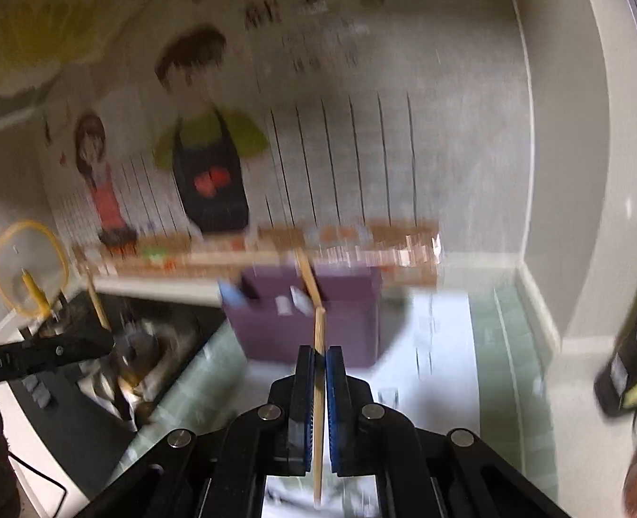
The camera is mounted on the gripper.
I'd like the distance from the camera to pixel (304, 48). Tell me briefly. Approximately 343 mm.
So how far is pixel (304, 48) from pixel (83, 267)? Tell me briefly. roughly 1020 mm
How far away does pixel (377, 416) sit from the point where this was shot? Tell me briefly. 73 mm or so.
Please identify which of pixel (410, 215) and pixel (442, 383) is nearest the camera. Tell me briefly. Pixel (442, 383), by the look of it.
